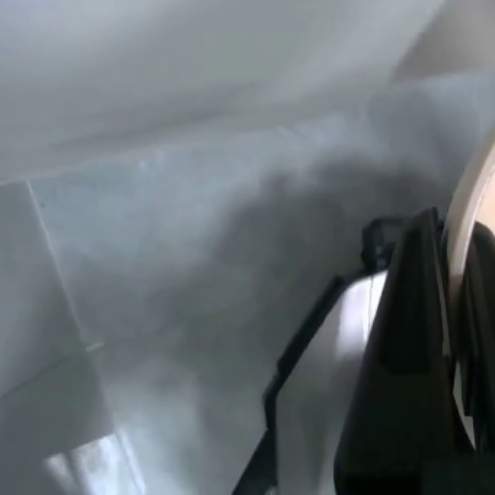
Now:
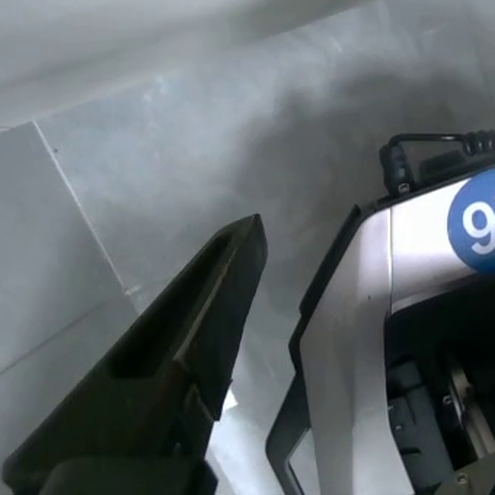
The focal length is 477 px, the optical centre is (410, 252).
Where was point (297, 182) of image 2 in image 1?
[273, 253]
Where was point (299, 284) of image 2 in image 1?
[263, 349]
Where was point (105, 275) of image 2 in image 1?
[69, 330]
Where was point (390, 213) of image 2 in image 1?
[371, 284]
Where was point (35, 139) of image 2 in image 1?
[25, 194]
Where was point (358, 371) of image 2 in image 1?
[330, 427]
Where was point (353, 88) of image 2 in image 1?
[332, 174]
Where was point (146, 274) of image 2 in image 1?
[111, 331]
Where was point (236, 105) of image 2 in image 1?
[225, 180]
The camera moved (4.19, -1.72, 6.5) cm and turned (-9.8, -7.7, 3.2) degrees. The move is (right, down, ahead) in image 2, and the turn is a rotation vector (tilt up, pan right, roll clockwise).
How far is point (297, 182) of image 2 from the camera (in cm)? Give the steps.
Match in image 1: (273, 253)
Lens distortion: small
With the camera's turn undone = (273, 253) rotated by (9.8, 7.7, -3.2) degrees = (337, 178)
Parallax in x = 337 - 297 = 40 px
Pixels from centre = 337 - 410 = -73 px
Depth = (focal length * move right - pixels from centre * move ahead) / parallax = (477 * 4.19 - (-73) * 6.5) / 40 = (1998.63 - (-474.5)) / 40 = 2473.13 / 40 = 61.8 cm
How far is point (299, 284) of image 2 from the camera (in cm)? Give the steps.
Match in image 1: (263, 349)
Lens distortion: small
With the camera's turn undone = (263, 349) rotated by (9.8, 7.7, -3.2) degrees = (336, 270)
Parallax in x = 336 - 299 = 37 px
Pixels from centre = 336 - 410 = -74 px
Depth = (focal length * move right - pixels from centre * move ahead) / parallax = (477 * 4.19 - (-74) * 6.5) / 37 = (1998.63 - (-481)) / 37 = 2479.63 / 37 = 67.0 cm
